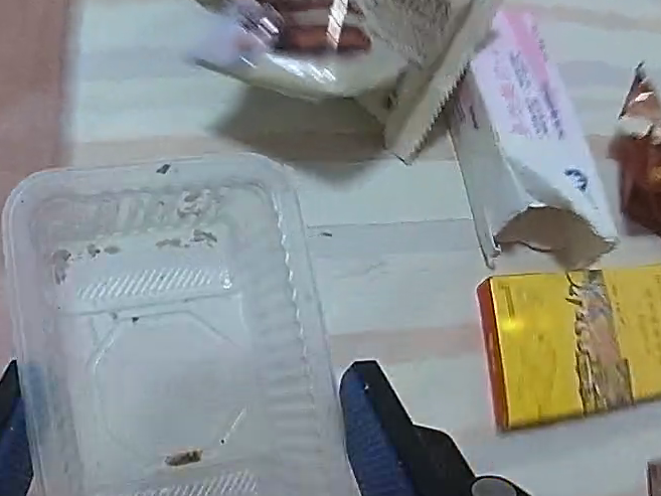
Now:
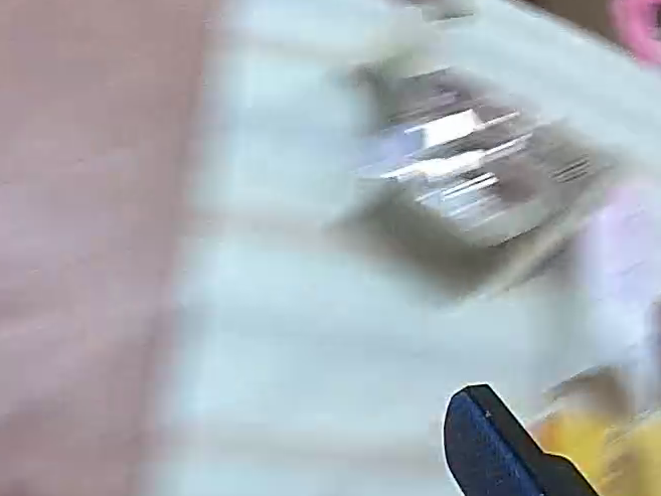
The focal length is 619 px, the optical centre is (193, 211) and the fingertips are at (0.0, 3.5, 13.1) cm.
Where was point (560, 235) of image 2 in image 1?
[446, 82]
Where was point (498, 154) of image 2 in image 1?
[328, 10]
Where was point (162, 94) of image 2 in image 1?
[31, 61]
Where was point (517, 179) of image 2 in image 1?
[357, 28]
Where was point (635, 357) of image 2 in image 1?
[568, 195]
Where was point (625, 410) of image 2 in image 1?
[578, 259]
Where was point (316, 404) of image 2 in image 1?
[222, 305]
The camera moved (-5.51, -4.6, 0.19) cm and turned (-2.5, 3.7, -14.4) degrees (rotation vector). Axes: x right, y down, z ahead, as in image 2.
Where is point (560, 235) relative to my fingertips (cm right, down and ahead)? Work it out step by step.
Match in image 1: (446, 82)
Lens distortion: too large to triangulate
Depth ~ 23.1 cm
Right of the camera ~ 15.7 cm
Down from the camera ~ 1.0 cm
From the fingertips = (right, down, depth) - fingertips = (15.7, 1.0, 23.1) - (0.0, 3.5, 13.1) = (15.7, -2.5, 10.0) cm
Between the fingers? no
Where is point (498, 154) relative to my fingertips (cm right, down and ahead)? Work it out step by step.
Match in image 1: (328, 10)
Lens distortion: too large to triangulate
Depth ~ 20.6 cm
Right of the camera ~ 11.2 cm
Down from the camera ~ -2.1 cm
From the fingertips = (right, down, depth) - fingertips = (11.2, -2.1, 20.6) - (0.0, 3.5, 13.1) = (11.2, -5.6, 7.5) cm
Between the fingers? no
